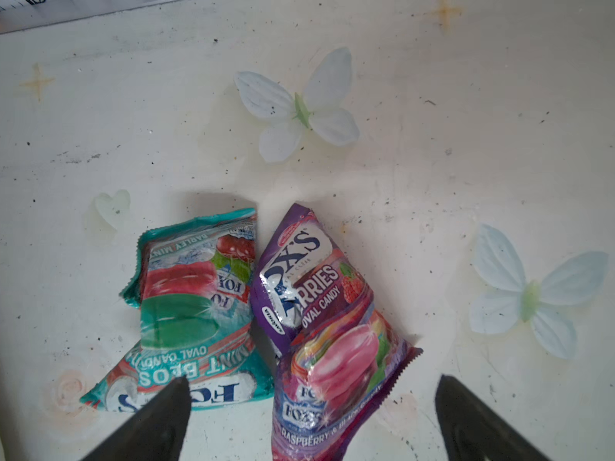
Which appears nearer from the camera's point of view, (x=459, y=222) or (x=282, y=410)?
(x=282, y=410)

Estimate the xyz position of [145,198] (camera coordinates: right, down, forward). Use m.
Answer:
(-0.145, -0.026, 0.237)

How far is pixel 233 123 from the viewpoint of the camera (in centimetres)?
23.7

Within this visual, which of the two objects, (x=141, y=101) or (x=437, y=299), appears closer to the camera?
(x=437, y=299)

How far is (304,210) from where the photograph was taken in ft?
0.708

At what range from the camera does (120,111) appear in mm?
247

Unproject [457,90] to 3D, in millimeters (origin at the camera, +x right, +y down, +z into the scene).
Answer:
(128, -111, 223)

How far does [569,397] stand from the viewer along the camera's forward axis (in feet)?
0.635

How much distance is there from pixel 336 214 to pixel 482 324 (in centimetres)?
14.6

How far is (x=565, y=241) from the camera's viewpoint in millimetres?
205

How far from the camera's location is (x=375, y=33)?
0.767 ft

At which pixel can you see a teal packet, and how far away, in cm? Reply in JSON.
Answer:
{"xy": [191, 315], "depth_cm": 16.3}

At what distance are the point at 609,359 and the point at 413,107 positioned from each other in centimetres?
24.6

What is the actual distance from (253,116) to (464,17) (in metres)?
0.199

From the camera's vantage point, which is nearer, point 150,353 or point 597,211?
point 150,353

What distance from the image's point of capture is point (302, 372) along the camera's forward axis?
13.9 centimetres

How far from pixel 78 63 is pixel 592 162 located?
46.0 centimetres

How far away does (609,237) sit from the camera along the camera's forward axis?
0.665 feet

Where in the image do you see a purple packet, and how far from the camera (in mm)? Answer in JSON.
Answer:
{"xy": [326, 319], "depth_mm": 145}
